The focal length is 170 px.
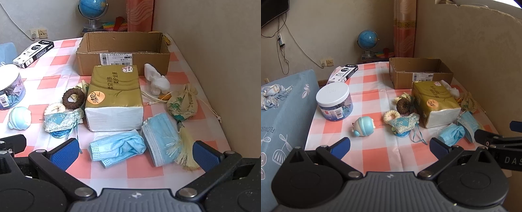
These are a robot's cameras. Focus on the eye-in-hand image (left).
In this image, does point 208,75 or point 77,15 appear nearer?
point 208,75

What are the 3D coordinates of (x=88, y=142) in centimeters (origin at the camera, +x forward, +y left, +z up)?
(29.9, 7.4, -6.4)

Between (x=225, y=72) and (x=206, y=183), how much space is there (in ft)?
1.037

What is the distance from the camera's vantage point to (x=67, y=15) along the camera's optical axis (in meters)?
1.243

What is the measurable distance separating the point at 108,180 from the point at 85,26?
1228mm

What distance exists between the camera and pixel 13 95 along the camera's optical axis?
34.9 centimetres

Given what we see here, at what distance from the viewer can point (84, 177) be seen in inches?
9.83

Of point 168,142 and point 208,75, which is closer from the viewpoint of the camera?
point 168,142

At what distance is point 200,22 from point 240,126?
0.285 metres

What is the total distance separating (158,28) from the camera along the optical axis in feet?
2.822

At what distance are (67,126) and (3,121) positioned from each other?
181 millimetres

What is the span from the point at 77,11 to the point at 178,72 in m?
1.165

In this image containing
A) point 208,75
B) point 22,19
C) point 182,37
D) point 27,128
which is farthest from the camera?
point 22,19

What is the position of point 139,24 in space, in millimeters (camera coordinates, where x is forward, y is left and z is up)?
(957, -50, 477)

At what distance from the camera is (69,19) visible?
4.166 ft

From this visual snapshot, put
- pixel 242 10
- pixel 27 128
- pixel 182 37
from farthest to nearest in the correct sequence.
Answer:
pixel 182 37, pixel 27 128, pixel 242 10

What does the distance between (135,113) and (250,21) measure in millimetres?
251

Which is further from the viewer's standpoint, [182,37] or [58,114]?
[182,37]

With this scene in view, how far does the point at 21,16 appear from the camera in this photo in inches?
46.09

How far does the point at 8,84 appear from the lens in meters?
0.324

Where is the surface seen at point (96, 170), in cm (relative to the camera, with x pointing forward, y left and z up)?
(26.0, 5.3, -10.1)

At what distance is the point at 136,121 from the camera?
0.994 feet

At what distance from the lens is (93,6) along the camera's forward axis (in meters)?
1.042
